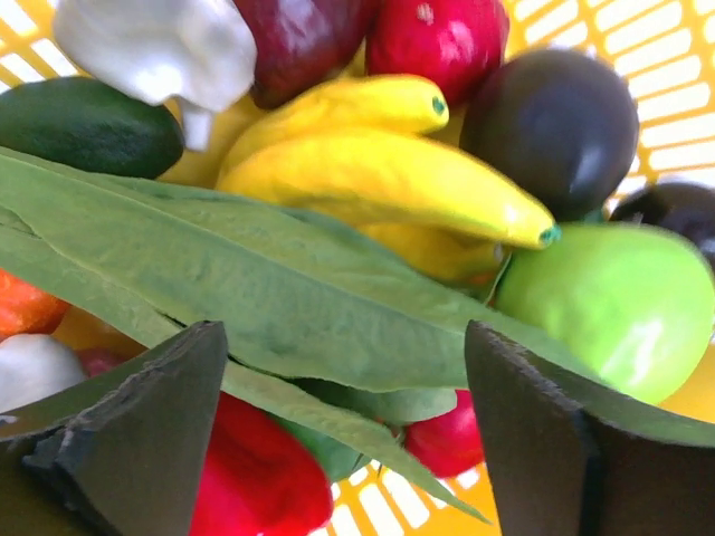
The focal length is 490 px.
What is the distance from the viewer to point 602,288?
0.562 ft

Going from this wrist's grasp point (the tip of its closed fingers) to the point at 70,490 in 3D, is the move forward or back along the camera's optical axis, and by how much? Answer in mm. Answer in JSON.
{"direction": "back", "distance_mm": 83}

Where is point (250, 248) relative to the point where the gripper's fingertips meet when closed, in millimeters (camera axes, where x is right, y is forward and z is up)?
(-30, 11, 27)

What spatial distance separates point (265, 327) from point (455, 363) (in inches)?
2.44

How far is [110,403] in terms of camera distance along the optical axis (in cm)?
8.1

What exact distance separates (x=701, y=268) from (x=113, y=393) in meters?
0.197

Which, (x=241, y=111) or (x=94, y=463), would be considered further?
(x=241, y=111)

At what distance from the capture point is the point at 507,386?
0.353 ft

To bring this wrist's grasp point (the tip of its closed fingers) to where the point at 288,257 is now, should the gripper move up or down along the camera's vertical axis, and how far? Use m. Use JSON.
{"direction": "up", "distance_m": 0.024}

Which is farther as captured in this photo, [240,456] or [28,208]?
[240,456]

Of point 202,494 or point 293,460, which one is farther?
point 293,460

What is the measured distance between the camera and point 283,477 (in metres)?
0.194

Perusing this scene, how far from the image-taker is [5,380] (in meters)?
0.193

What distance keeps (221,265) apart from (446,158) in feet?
0.291

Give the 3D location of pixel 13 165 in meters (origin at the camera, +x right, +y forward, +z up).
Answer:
(-0.122, 0.167, 0.036)

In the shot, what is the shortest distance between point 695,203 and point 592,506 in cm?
24.0

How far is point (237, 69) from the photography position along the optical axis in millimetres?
205

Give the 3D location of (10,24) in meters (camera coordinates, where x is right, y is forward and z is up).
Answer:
(-0.141, 0.191, 0.099)

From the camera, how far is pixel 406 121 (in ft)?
0.641

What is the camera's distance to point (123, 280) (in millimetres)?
156

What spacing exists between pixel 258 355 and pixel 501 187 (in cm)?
10.4

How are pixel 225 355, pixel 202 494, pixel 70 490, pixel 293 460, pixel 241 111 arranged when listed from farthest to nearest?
pixel 241 111
pixel 293 460
pixel 202 494
pixel 225 355
pixel 70 490

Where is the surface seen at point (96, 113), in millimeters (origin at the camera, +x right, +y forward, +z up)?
(-114, 206, 67)

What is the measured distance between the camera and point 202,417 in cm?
12.3

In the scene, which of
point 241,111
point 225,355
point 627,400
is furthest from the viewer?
point 241,111

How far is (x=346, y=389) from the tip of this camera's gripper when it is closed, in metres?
0.042
